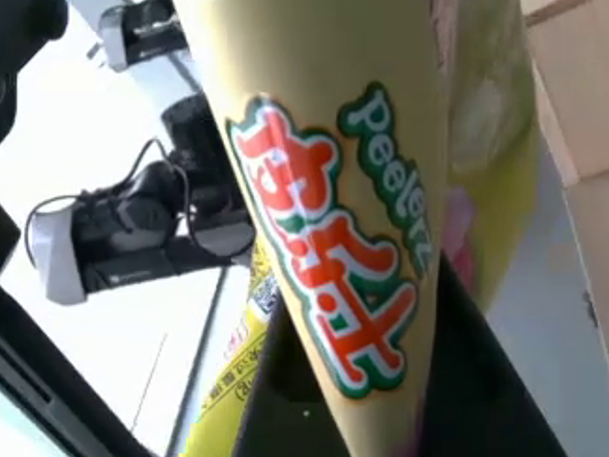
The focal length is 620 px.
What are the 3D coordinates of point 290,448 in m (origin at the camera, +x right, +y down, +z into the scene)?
(-0.002, 0.027, 0.073)

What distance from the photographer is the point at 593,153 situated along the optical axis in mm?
837

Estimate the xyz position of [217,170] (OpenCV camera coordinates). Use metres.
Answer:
(-0.094, -0.062, 0.654)

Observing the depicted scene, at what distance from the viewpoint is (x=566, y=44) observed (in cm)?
74.3

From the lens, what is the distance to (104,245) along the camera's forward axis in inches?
29.21

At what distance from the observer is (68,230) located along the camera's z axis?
72.7 cm

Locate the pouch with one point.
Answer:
[344, 234]

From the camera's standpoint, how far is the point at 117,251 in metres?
0.747

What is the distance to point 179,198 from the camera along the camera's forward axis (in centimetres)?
68.8

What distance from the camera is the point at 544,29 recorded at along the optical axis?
2.409 ft

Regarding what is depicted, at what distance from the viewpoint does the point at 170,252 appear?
73.9cm
